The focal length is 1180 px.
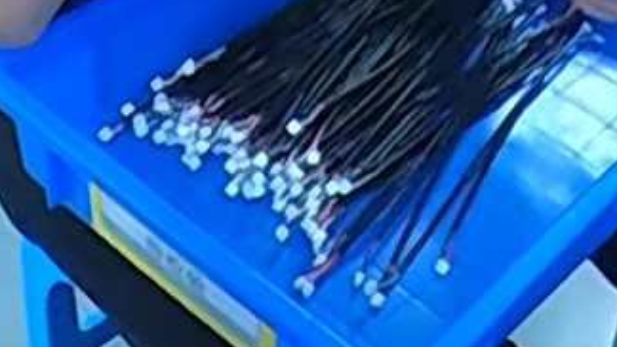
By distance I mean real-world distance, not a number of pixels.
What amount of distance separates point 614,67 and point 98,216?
353 mm

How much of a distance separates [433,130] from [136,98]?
17.4 centimetres

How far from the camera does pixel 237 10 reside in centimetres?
72.8

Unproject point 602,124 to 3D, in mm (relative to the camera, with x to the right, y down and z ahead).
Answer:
(179, -30, 715)

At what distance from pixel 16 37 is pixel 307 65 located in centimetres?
19.5

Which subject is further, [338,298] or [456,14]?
[456,14]

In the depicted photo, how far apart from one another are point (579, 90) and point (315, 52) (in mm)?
173

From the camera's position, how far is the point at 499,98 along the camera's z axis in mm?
716

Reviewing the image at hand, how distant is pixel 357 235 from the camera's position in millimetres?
620

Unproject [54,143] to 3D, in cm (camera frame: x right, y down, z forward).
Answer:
(-12.3, -1.4, 57.3)

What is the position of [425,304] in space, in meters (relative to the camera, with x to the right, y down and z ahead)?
(0.060, 0.067, 0.605)

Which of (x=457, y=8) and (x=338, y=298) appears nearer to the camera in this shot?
(x=338, y=298)

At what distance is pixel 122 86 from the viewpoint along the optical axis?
679mm

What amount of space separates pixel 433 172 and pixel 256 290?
19.2 cm

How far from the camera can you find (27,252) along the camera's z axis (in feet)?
3.30

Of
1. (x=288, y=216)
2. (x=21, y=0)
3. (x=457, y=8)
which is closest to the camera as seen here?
(x=21, y=0)

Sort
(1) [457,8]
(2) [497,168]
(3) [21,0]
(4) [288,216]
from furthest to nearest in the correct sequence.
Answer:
(1) [457,8]
(2) [497,168]
(4) [288,216]
(3) [21,0]

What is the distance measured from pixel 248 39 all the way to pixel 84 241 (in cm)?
16.8

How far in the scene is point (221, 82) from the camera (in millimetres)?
693

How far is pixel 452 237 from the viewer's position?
0.64m

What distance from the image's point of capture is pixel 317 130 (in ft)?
2.20

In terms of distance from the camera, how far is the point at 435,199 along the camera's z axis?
66.0 cm

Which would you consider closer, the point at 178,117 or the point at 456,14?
the point at 178,117
